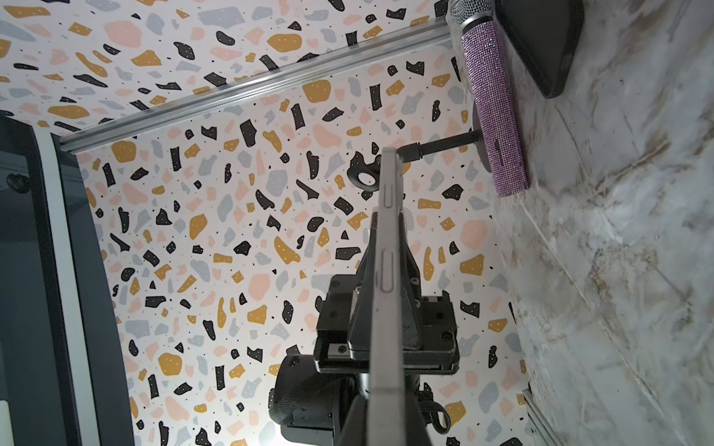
Q: Relative to the camera, is pixel 702,154 nearer than pixel 671,344? Reply YES or NO.
A: YES.
Q: How far is pixel 496,339 from me, looking through this camera? Use a full sentence.
A: From where the picture was taken, pixel 496,339 is about 0.631m away.
Q: Guess how far pixel 213,251 is from the lens. Use a full sentence.
A: Pixel 213,251 is at a depth of 0.791m.
Q: Find which of pixel 692,199 and pixel 167,261 lies farther from the camera. Use a full sentence.
A: Between pixel 692,199 and pixel 167,261, the more distant from the lens is pixel 167,261.
Q: Estimate how far from the lens pixel 574,333 is. Use a full sentence.
A: The photo places pixel 574,333 at a depth of 0.315m.
Q: How far is pixel 671,344 from pixel 496,339? Use a full sentence.
A: As the crow flies, pixel 671,344 to pixel 496,339 is 0.489m.
Q: How far is pixel 702,154 from pixel 167,261? Use a full sentence.
A: Pixel 702,154 and pixel 167,261 are 0.930m apart.
